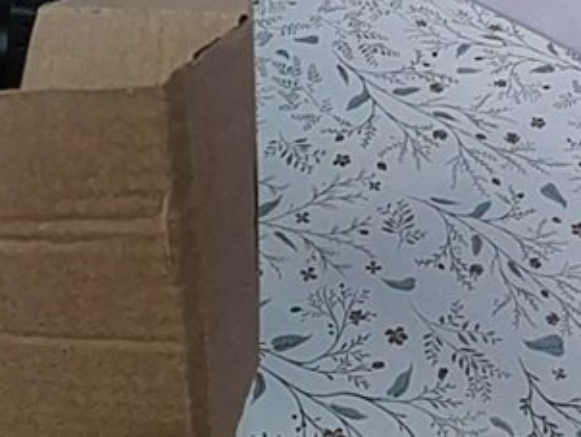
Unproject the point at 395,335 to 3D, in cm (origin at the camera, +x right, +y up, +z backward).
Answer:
(8.3, -9.2, -50.6)

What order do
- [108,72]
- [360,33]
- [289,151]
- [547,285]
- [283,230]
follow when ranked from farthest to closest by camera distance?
1. [360,33]
2. [289,151]
3. [283,230]
4. [547,285]
5. [108,72]

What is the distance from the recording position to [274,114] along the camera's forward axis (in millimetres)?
686

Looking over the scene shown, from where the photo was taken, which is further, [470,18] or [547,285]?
[470,18]

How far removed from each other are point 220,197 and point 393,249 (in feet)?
1.484

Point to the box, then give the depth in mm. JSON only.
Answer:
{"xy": [91, 239], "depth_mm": 100}

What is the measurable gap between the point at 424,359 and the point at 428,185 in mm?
179

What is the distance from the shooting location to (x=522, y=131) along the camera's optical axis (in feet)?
2.102

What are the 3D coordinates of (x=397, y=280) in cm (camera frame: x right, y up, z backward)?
(8.9, -5.1, -54.1)

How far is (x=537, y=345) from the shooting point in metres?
0.488

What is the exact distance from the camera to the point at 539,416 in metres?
0.450

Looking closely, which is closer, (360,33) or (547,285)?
(547,285)

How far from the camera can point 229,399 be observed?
0.135 metres

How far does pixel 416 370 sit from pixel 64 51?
0.410 meters

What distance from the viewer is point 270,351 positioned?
0.507m

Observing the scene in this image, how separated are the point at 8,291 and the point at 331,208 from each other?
50.0 cm

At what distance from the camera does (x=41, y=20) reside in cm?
13.5

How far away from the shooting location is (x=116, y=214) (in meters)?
0.098
